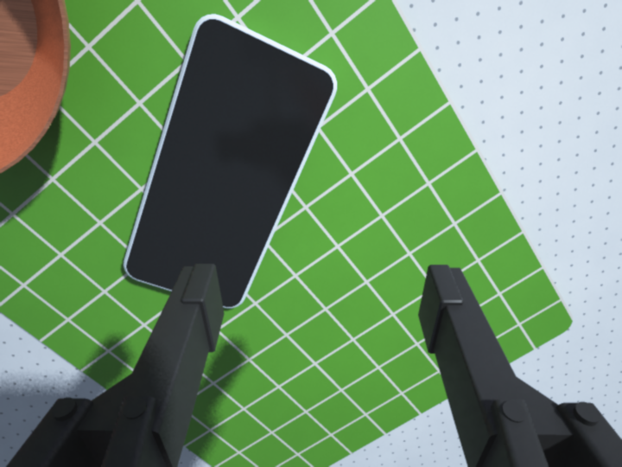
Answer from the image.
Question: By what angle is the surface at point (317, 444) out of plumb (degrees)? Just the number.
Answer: 90

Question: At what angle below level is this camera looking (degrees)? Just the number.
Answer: 65

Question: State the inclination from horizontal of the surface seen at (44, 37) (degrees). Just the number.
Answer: 44

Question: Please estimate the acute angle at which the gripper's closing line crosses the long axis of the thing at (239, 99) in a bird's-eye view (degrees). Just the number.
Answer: 66

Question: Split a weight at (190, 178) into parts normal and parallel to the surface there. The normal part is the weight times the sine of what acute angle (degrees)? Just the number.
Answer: 90

